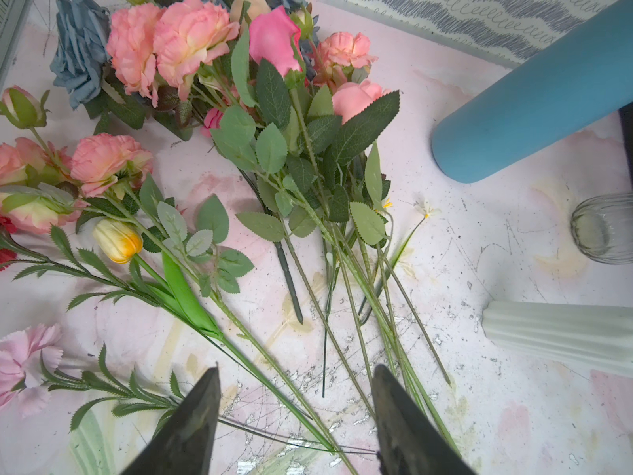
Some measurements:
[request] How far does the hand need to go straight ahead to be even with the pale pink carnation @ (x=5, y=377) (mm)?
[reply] approx. 73 mm
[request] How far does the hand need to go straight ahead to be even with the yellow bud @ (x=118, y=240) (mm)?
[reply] approx. 157 mm
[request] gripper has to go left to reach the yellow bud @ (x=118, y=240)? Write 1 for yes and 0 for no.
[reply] 1
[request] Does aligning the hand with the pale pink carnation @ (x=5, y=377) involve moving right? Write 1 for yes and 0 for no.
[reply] 0
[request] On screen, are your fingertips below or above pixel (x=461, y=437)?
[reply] above
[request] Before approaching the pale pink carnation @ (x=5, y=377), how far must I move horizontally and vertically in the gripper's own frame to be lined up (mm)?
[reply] 225 mm to the left, 99 mm down
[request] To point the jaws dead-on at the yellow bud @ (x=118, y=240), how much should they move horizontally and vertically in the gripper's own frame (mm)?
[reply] 167 mm to the left, 32 mm down
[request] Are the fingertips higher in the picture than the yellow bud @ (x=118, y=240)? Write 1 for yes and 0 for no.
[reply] 0
